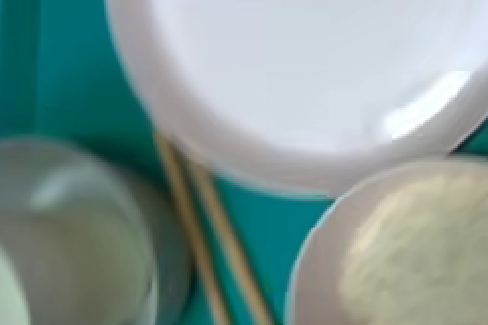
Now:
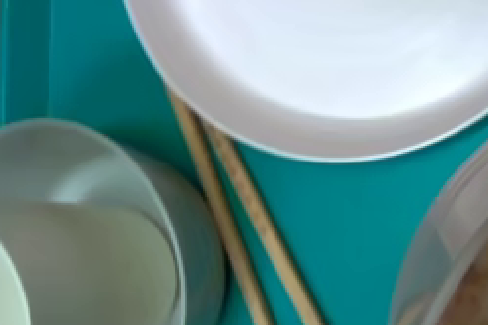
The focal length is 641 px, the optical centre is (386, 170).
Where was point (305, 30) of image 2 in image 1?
[270, 69]
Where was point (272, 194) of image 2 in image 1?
[238, 206]
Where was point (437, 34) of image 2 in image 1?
[381, 82]
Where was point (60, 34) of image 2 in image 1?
[56, 52]
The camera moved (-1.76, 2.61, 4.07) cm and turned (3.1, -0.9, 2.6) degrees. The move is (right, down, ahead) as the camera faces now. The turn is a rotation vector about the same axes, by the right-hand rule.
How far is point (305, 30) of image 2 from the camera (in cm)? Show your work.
Same point in image 1: (270, 69)
Lens distortion: small
Without the rotation = (270, 69) rotated by (-3.1, 0.9, -2.6) degrees = (277, 110)
Parallax in y = 110 - 30 = 80 px
Pixels from centre = 110 - 170 = -60 px
Depth = (focal length * move down - pixels from centre * move ahead) / parallax = (641 * 2.61 - (-60) * 4.07) / 80 = (1673.01 - (-244.2)) / 80 = 1917.21 / 80 = 24.0 cm
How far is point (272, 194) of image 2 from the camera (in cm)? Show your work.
Same point in image 1: (238, 206)
Lens distortion: small
Without the rotation = (238, 206) rotated by (-3.1, 0.9, -2.6) degrees = (250, 247)
Parallax in y = 247 - 194 = 53 px
Pixels from centre = 247 - 170 = 77 px
Depth = (focal length * move down - pixels from centre * move ahead) / parallax = (641 * 2.61 - 77 * 4.07) / 53 = (1673.01 - 313.39) / 53 = 1359.62 / 53 = 25.7 cm
